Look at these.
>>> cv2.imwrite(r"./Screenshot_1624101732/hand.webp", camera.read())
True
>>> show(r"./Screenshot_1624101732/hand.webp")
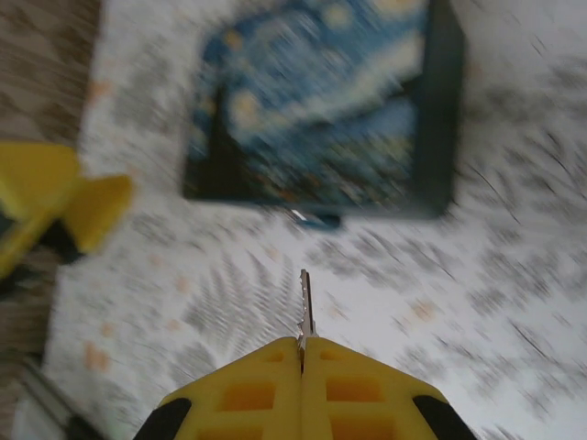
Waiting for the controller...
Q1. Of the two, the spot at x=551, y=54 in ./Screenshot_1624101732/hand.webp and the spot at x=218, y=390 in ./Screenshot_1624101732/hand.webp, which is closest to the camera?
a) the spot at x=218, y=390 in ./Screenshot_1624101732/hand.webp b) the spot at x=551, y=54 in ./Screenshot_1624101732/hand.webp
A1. a

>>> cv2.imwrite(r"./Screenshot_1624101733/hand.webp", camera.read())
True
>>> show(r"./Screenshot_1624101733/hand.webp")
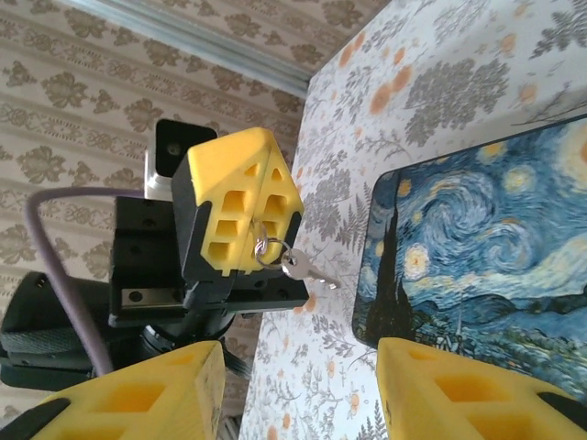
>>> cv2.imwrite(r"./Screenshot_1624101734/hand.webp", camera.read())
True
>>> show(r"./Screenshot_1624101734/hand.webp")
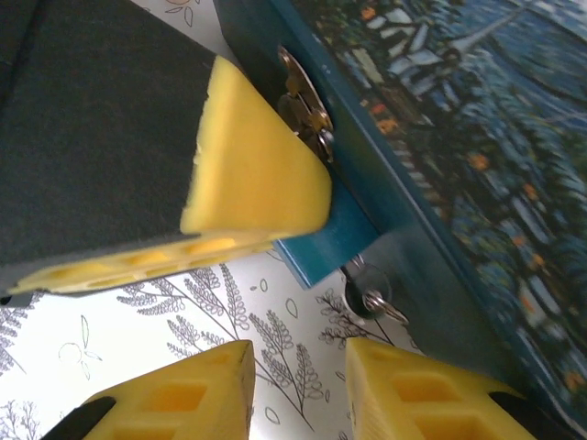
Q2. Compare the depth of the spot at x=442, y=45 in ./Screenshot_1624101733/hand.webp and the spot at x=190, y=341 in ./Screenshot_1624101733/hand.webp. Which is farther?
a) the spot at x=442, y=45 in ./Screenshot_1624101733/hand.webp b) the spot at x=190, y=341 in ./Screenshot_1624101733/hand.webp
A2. a

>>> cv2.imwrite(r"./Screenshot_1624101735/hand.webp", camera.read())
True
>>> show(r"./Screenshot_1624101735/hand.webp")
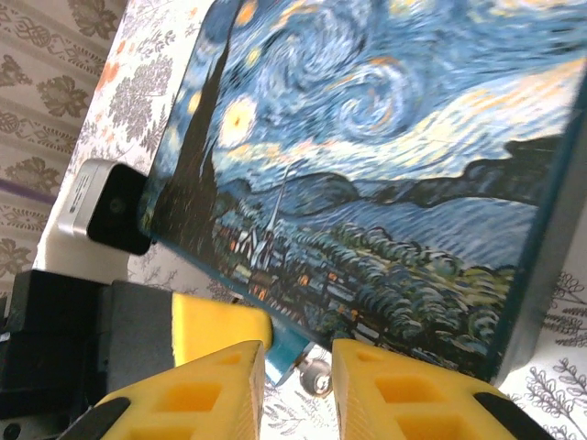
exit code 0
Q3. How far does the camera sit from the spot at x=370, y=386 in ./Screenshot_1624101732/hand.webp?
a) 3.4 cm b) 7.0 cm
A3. b

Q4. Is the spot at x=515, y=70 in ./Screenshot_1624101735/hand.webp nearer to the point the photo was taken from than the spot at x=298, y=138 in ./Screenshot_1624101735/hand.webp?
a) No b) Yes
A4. b

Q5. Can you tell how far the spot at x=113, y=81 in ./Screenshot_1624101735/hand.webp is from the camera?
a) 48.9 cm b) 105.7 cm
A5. a

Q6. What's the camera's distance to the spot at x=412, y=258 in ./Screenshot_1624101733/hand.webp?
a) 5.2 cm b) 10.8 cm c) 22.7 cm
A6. c

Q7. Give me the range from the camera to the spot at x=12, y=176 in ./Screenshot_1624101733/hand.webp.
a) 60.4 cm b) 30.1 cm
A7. a

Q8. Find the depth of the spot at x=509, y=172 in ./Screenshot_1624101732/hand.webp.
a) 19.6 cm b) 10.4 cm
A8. a

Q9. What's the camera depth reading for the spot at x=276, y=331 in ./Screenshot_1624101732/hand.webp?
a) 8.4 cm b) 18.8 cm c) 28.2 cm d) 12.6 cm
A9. c

